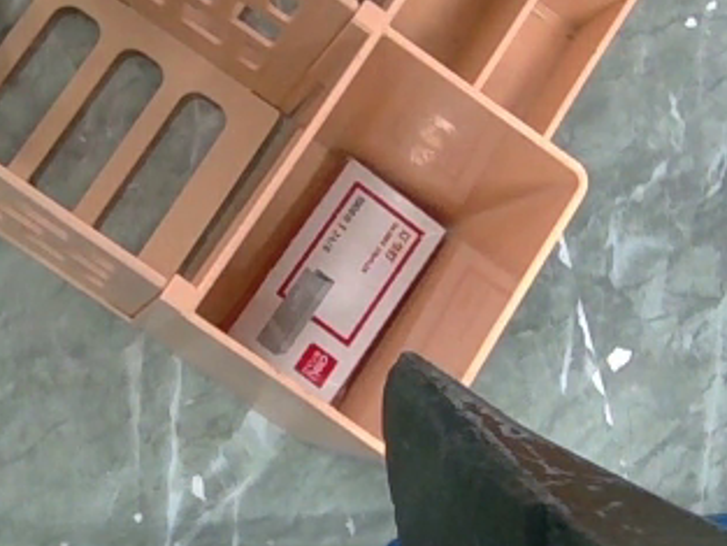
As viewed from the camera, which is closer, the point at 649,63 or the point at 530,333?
the point at 530,333

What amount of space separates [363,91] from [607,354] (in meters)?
0.132

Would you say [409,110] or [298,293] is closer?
[409,110]

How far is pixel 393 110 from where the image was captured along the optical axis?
10.71 inches

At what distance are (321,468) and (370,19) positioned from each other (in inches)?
5.62

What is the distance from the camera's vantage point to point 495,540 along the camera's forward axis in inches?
3.85

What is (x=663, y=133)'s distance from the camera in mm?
363

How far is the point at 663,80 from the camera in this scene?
1.198 feet

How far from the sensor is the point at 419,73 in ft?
0.813

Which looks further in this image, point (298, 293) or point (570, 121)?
point (570, 121)

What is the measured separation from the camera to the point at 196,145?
31.0 cm

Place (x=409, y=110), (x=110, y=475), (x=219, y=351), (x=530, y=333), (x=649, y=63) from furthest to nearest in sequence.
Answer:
(x=649, y=63) → (x=530, y=333) → (x=110, y=475) → (x=409, y=110) → (x=219, y=351)

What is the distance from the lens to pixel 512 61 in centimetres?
32.7

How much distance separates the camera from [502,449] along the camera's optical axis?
0.105 m

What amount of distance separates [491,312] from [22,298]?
0.139 m

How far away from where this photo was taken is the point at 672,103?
36.5cm

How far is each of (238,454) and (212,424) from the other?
12mm

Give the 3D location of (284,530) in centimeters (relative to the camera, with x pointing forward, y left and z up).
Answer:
(30.8, 2.5, -7.8)

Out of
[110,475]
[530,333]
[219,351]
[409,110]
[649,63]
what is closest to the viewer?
[219,351]

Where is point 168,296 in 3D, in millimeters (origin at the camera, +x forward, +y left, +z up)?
(215, 43, -5)

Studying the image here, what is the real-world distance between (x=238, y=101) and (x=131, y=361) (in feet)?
0.287

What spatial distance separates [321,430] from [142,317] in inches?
2.28

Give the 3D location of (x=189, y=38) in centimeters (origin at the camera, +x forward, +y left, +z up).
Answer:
(30.1, 5.4, 7.2)
